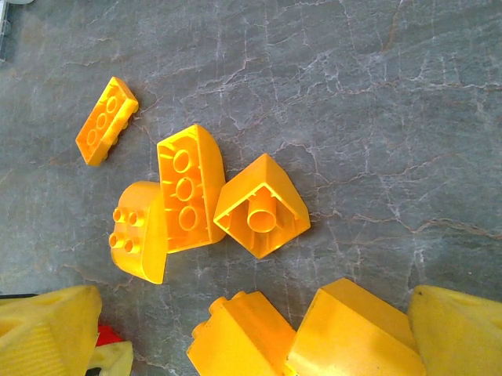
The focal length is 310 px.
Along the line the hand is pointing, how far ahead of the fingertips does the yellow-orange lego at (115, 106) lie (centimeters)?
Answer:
Estimated 17.0 centimetres.
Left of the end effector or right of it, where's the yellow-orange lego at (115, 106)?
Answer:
Left, as far as I can tell.
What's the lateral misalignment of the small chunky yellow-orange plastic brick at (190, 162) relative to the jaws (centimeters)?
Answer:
Roughly 3.4 centimetres left for the small chunky yellow-orange plastic brick at (190, 162).
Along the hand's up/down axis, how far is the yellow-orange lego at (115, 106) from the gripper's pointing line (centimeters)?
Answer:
2.5 centimetres up.
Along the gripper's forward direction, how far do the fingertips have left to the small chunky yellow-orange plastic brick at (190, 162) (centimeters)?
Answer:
The small chunky yellow-orange plastic brick at (190, 162): 8.5 centimetres.
